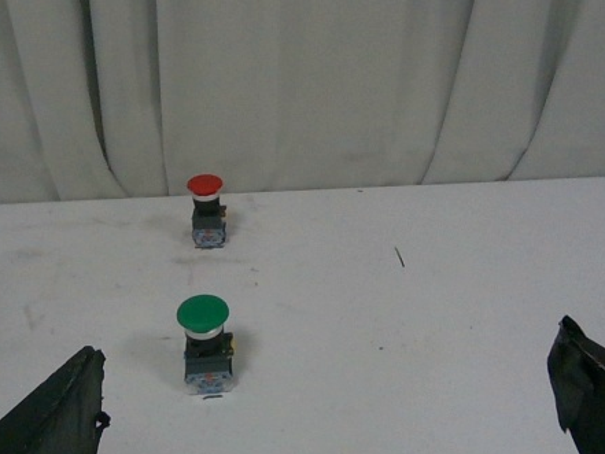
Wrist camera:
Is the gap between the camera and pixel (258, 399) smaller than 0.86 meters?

yes

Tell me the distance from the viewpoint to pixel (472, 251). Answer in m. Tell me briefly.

Somewhere near 0.608 meters.

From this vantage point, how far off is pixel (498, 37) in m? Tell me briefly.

Around 0.618 meters.

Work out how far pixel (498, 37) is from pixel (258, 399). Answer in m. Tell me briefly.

0.468 meters or so.

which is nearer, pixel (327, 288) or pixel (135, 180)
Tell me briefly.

Pixel (327, 288) is in front.

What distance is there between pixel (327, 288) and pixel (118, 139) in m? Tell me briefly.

About 0.311 meters apart.

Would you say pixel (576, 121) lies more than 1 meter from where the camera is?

no

